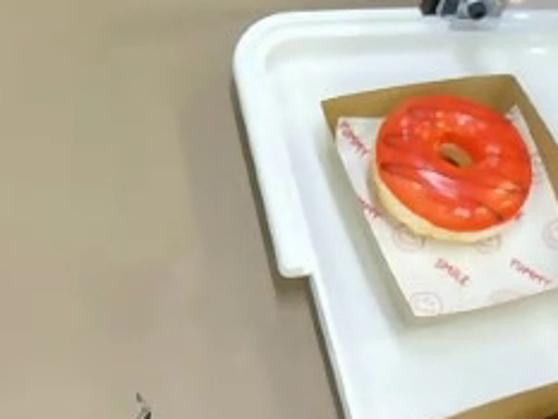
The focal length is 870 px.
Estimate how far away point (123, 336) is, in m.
0.415
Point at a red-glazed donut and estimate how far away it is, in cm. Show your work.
Location: (453, 159)
Opposite edges: (372, 168), (530, 168)
Apparent size = 530 - 372 = 158 px
Actual size: about 9.0 cm
Depth = focal length * actual size / apparent size = 870 * 9.0 / 158 = 49.6 cm
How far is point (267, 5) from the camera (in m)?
0.565
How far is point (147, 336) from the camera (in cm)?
41.7
